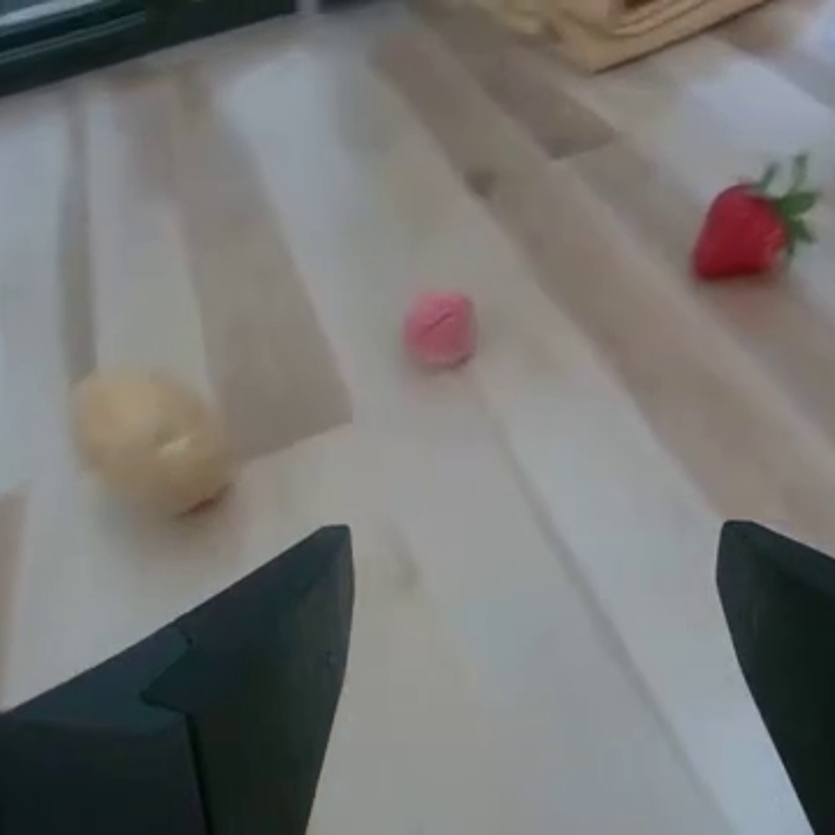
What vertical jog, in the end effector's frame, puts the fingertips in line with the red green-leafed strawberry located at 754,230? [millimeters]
25 mm up
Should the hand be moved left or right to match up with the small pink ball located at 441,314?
Left
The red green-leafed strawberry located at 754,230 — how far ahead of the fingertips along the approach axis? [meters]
0.186 m
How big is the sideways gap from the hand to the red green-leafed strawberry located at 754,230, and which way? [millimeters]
95 mm to the right
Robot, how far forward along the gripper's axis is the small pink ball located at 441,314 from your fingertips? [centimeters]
17.0 cm
